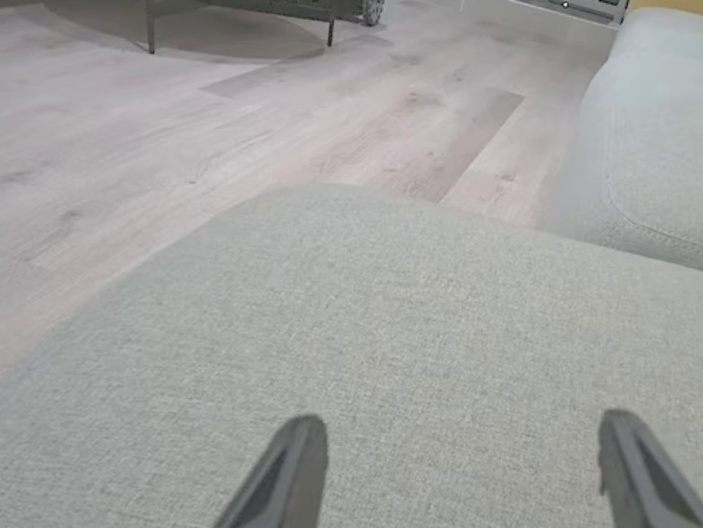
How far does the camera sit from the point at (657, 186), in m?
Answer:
about 0.716 m
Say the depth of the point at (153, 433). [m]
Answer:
about 0.279 m
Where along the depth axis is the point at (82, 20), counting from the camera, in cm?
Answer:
about 239.6 cm
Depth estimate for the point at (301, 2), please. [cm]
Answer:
about 297.7 cm
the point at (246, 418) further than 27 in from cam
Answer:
no
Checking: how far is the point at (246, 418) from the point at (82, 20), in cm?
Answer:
about 238.4 cm
